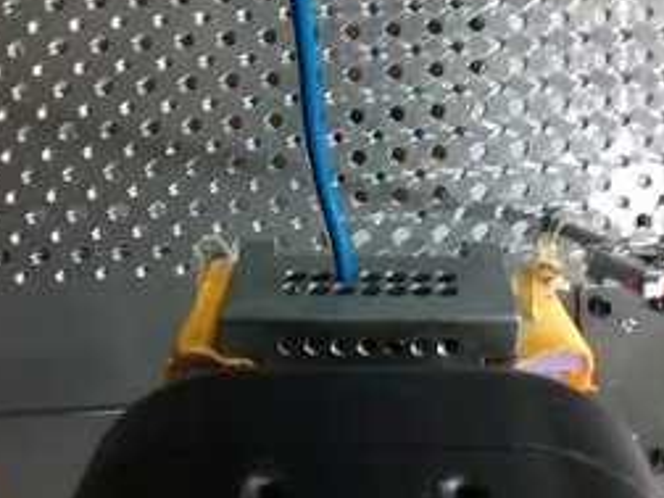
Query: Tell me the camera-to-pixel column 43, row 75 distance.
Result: 0.389 m.
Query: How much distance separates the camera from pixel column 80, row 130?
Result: 0.393 m.
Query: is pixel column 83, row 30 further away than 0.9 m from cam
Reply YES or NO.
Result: NO.
